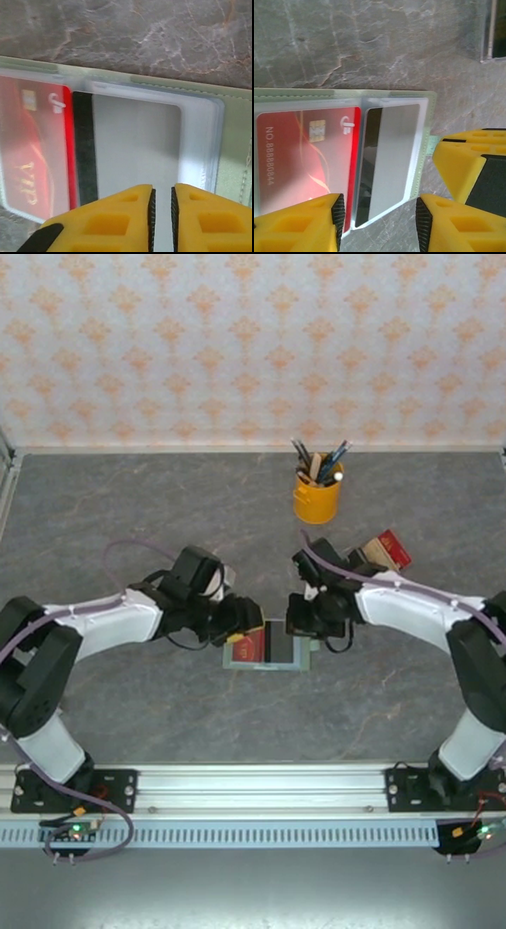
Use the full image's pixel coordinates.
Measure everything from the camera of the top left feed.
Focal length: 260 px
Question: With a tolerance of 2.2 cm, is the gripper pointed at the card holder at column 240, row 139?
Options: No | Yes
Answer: No

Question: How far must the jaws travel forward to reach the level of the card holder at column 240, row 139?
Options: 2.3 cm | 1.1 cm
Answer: 2.3 cm

